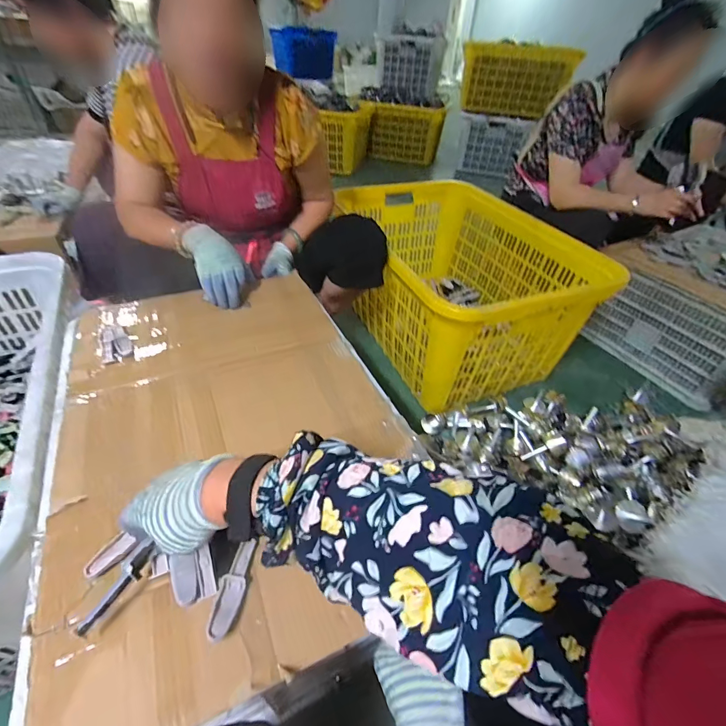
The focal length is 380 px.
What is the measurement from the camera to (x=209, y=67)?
2.234ft

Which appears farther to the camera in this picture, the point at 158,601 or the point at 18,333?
the point at 18,333

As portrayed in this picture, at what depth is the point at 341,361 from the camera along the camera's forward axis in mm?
637

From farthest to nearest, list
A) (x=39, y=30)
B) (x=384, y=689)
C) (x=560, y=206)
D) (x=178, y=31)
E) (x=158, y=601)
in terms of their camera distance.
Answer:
(x=560, y=206) > (x=39, y=30) > (x=178, y=31) > (x=158, y=601) > (x=384, y=689)

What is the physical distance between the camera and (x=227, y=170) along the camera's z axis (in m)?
0.855

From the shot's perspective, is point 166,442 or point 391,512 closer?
point 391,512

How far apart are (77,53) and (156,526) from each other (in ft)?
4.309

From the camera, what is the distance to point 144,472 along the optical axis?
1.515 feet

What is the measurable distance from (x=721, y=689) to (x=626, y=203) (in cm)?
158.3

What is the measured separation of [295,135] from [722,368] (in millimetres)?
1473

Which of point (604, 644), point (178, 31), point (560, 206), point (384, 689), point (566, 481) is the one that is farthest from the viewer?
point (560, 206)

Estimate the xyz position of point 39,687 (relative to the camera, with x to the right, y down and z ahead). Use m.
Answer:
(-0.269, 0.270, 0.313)

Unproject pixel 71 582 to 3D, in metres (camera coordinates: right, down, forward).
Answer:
(-0.290, 0.218, 0.374)

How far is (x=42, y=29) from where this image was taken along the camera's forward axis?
0.985 metres

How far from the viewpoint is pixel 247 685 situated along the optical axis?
0.322m

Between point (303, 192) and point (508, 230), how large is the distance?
775 millimetres

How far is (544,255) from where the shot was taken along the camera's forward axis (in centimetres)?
124.5

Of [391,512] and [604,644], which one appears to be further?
[391,512]

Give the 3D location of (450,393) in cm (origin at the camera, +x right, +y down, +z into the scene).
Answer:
(24.3, 8.4, 104.9)

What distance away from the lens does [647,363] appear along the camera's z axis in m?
1.412

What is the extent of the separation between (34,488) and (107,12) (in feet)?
4.036

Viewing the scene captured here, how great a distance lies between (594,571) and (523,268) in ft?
4.325

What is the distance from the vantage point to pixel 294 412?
21.82 inches
